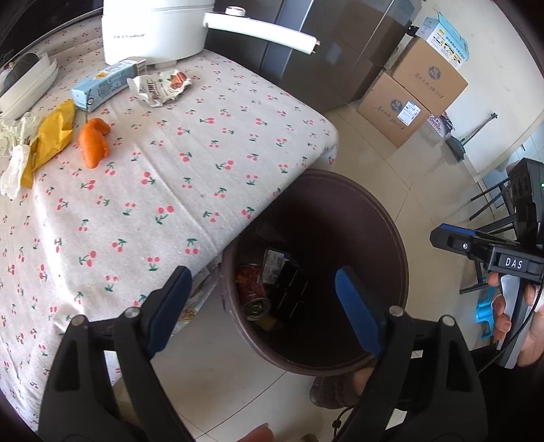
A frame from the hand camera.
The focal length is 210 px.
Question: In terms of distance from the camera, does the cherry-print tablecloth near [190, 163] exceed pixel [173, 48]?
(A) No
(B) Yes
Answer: (A)

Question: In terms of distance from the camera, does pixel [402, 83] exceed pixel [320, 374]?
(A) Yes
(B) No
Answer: (A)

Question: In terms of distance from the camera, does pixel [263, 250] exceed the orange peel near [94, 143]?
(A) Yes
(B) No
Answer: (A)

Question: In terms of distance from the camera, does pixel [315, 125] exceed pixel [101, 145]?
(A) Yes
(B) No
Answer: (A)

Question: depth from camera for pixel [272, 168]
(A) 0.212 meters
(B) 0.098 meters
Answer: (A)

